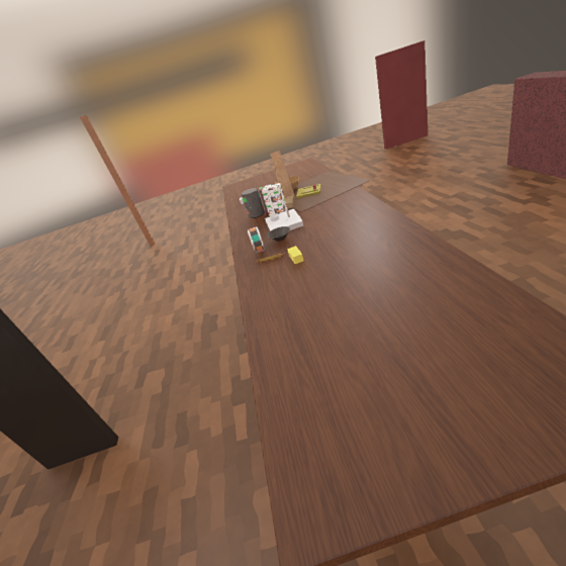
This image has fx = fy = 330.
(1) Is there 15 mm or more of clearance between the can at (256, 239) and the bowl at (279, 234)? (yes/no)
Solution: Yes
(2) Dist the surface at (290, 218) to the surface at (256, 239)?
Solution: 237 mm
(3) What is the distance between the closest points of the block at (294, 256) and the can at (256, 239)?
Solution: 96 mm
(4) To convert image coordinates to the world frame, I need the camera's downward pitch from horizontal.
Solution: 32°
